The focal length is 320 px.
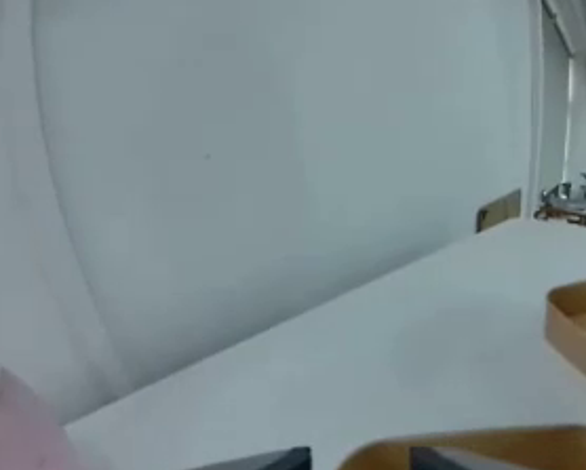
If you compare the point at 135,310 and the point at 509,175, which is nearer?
the point at 135,310

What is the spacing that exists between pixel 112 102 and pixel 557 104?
4656 millimetres

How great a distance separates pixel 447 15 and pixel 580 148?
4.701 meters

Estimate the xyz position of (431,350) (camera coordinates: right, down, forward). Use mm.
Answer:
(136, 115, 281)

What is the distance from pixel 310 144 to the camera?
1.581 ft

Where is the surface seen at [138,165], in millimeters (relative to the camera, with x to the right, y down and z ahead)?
(-166, -77, 341)

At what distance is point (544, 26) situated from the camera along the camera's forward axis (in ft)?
8.172

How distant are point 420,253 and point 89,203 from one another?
26.36 inches

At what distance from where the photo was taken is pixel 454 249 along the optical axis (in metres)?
0.543

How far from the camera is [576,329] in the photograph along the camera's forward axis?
196mm

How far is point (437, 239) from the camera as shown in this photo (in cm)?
78.4

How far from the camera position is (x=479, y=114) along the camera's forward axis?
892mm

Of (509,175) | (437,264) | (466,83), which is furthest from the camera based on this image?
(509,175)

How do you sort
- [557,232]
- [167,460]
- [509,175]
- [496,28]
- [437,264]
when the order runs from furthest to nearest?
[509,175] > [496,28] > [557,232] > [437,264] > [167,460]

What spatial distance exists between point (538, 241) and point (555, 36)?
4262mm

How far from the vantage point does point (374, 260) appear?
611 millimetres

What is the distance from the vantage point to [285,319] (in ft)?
1.566

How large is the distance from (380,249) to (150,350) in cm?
44.9

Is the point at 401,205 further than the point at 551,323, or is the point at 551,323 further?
the point at 401,205

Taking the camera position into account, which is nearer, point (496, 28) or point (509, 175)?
point (496, 28)

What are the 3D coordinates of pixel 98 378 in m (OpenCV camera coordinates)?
(-0.225, 0.148, 0.318)

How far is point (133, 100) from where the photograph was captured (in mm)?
330

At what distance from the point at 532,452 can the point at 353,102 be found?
541 mm
